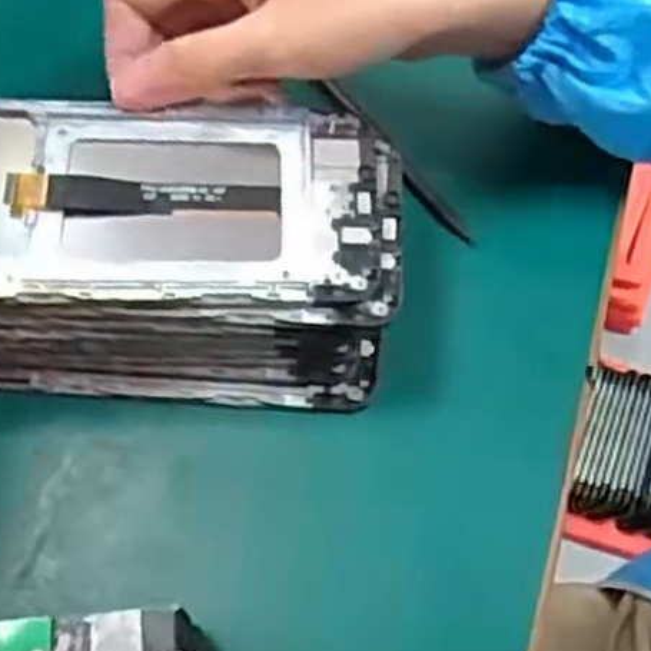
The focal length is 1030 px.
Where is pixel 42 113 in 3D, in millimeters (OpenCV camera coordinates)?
(-94, -71, 348)

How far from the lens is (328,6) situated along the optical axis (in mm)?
323

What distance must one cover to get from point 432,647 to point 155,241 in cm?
16.9

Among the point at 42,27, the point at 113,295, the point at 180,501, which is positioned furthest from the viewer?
the point at 42,27

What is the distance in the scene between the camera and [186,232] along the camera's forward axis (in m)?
0.34

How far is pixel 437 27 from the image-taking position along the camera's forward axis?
33.4cm

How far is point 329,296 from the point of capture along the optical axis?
328 millimetres

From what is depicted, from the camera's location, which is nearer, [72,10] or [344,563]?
[344,563]

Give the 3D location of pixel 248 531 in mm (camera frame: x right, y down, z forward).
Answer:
(-27, 72, 360)

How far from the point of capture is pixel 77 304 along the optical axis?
0.32 meters

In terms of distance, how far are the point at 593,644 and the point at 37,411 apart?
0.28 m

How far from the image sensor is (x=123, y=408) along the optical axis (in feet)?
1.21

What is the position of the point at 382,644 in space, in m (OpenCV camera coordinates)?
(0.020, 0.111, 0.357)

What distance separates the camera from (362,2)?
1.060 ft

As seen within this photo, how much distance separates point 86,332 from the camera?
0.34 metres

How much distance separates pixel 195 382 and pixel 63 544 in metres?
0.07

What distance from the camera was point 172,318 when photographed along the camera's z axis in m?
0.33

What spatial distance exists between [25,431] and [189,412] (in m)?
0.06

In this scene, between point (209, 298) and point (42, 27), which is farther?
point (42, 27)

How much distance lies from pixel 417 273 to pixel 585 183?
7.7 centimetres

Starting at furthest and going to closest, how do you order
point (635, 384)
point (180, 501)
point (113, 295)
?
point (635, 384) → point (180, 501) → point (113, 295)

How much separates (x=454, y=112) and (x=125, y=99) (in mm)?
142

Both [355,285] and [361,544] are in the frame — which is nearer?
[355,285]
